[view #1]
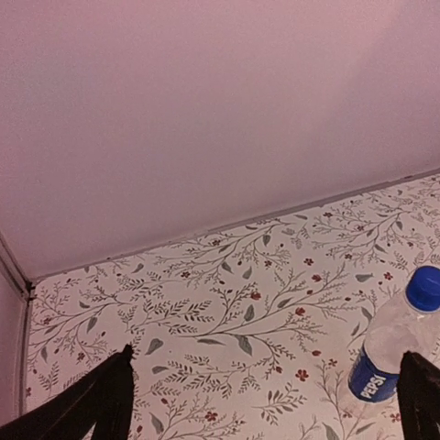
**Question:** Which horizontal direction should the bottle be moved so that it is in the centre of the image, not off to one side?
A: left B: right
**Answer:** A

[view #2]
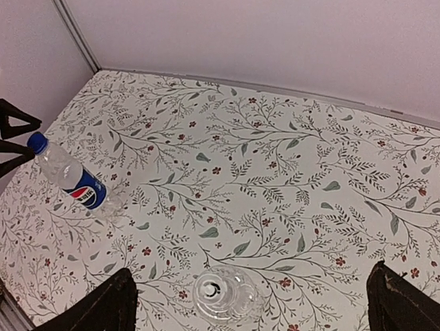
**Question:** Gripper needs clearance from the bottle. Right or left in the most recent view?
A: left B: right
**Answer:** B

